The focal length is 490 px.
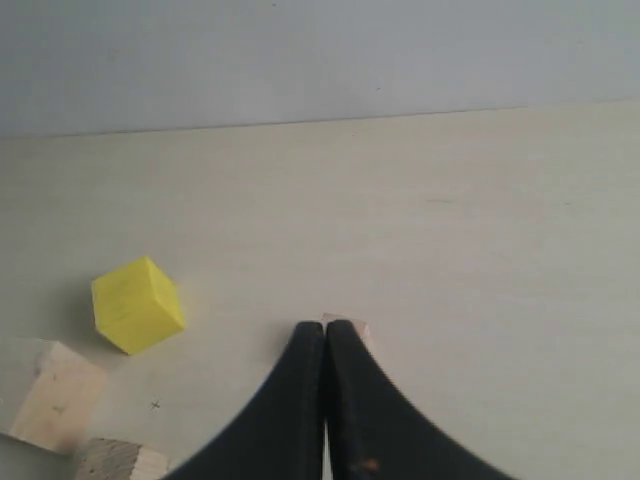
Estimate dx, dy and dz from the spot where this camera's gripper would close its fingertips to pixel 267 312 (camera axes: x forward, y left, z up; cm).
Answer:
(36.8, 5.2, -5.7)

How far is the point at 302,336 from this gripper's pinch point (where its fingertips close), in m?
0.02

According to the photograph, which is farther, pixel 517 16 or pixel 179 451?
pixel 517 16

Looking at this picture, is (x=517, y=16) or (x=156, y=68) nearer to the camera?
(x=517, y=16)

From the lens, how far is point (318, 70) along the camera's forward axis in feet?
1.89

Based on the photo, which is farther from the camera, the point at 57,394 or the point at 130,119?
the point at 130,119

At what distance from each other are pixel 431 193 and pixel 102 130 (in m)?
0.50

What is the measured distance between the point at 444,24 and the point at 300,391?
0.49m

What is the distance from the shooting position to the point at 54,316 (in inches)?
21.70

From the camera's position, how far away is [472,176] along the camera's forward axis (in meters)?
0.53

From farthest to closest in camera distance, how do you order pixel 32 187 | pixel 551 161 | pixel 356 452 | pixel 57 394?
pixel 32 187
pixel 551 161
pixel 57 394
pixel 356 452

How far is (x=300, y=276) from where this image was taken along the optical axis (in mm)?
505

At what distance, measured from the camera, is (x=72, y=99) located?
0.70 meters

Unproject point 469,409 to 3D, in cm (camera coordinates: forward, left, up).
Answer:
(39.0, -11.9, -14.9)

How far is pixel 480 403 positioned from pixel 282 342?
0.18m

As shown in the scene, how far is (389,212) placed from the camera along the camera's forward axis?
0.53 metres

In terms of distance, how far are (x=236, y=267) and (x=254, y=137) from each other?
0.20 metres

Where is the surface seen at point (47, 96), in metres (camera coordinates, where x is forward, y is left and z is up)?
(0.702, 0.382, 0.175)

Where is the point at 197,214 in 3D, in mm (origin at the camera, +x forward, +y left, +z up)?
(594, 146, 7)

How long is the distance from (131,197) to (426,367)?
0.43 m

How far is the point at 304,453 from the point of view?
0.07 meters

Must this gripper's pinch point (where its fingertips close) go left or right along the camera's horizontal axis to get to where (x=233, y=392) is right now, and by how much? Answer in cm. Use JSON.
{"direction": "left", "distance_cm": 7.8}

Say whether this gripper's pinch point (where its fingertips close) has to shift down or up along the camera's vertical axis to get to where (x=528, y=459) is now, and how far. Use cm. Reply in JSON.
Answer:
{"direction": "down", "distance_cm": 14.0}

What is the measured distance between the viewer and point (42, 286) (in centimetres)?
58.3

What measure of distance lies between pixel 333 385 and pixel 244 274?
440 mm

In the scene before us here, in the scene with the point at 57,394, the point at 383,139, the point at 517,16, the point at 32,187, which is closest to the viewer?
the point at 57,394

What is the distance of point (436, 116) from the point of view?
599 mm
